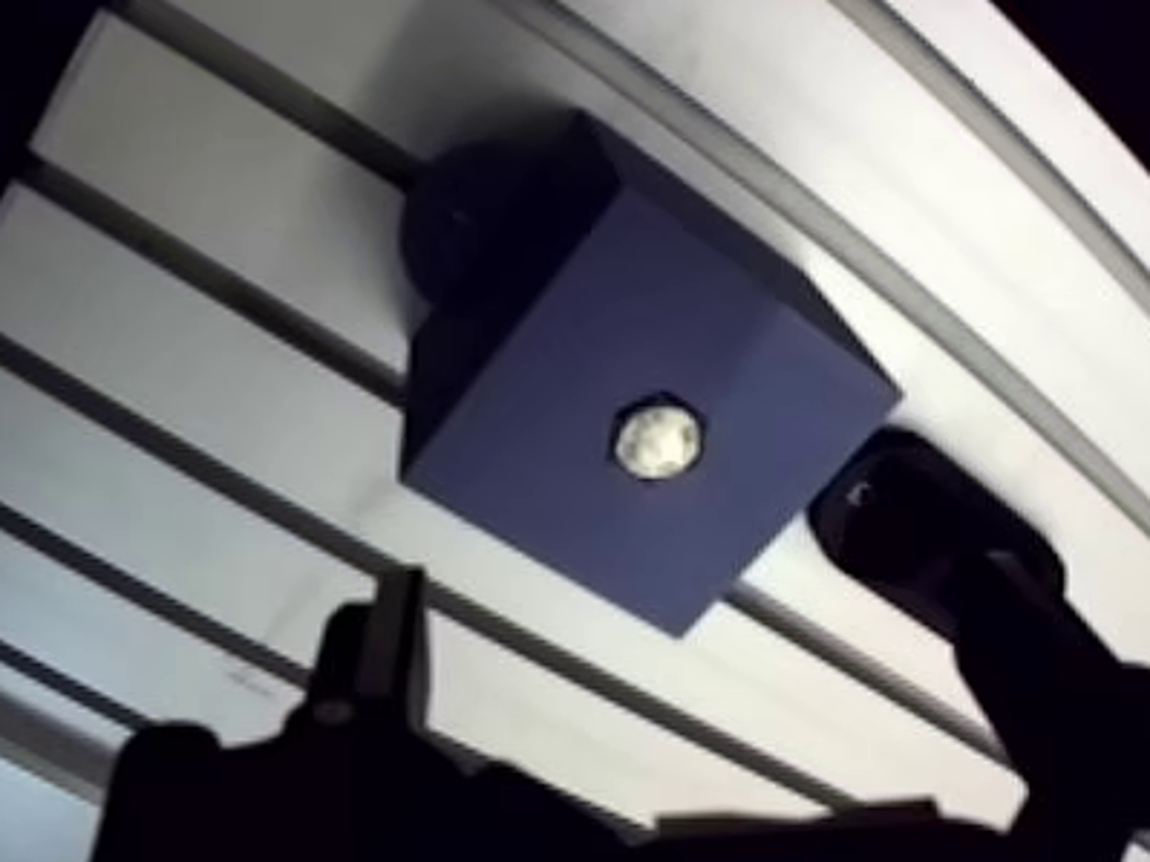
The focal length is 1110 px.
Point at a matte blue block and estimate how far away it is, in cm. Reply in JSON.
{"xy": [615, 304], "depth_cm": 20.4}
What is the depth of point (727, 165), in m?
0.268
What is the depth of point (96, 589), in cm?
31.8
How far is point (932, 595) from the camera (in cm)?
29.1
